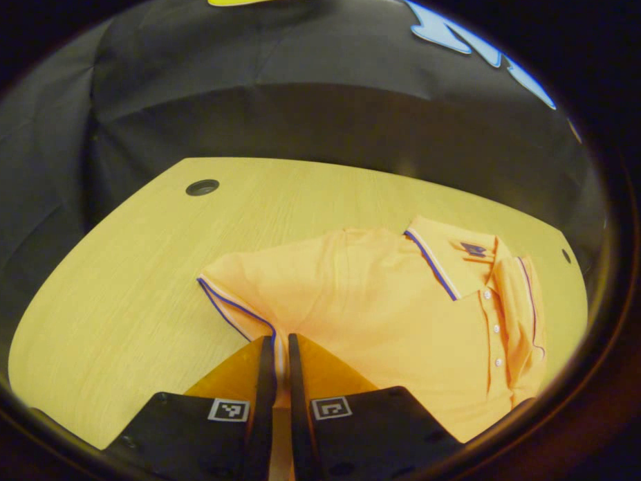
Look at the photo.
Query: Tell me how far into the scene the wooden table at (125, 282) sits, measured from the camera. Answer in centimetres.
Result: 15.9 cm
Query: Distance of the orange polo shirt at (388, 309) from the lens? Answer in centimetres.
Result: 18.0 cm
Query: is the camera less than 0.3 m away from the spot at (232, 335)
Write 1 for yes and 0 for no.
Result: 1
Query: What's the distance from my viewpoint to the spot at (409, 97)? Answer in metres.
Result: 0.297 m
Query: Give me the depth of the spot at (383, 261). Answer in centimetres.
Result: 22.3 cm
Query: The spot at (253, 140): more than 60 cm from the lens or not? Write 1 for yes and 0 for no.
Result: 0
